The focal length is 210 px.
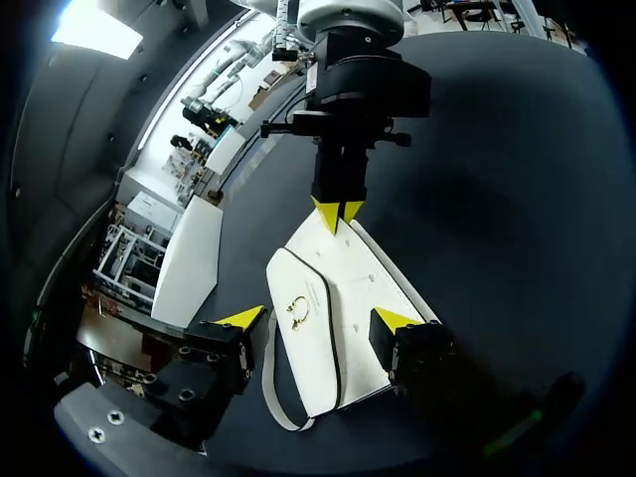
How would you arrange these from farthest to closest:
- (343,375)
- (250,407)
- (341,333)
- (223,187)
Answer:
(223,187) → (250,407) → (341,333) → (343,375)

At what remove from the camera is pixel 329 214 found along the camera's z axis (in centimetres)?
20.4

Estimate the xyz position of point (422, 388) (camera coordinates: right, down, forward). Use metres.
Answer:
(0.033, 0.047, 0.047)

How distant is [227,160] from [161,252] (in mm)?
3144

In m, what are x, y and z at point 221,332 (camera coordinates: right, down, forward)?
(-0.039, 0.039, 0.073)

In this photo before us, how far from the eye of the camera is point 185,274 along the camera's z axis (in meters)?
0.479

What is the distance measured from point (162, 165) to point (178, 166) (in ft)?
1.646

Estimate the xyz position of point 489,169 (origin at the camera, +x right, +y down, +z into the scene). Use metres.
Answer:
(0.188, -0.074, 0.164)

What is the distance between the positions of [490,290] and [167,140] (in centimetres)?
614.2

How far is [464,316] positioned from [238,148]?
1608 millimetres

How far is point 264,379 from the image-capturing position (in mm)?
250

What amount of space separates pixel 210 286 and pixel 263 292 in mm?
274

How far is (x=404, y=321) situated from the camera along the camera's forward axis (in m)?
0.087

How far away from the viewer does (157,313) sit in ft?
1.723

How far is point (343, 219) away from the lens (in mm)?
213

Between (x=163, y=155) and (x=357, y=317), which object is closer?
(x=357, y=317)

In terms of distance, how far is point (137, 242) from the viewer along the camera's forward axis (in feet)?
9.803

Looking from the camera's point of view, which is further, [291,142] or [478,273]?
[291,142]

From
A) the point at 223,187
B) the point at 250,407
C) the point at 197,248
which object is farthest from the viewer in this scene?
the point at 223,187

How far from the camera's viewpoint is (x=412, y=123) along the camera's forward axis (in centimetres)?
27.5

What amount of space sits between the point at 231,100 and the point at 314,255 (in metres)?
5.334

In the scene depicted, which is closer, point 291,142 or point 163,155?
point 291,142

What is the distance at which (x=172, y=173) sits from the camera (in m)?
4.504
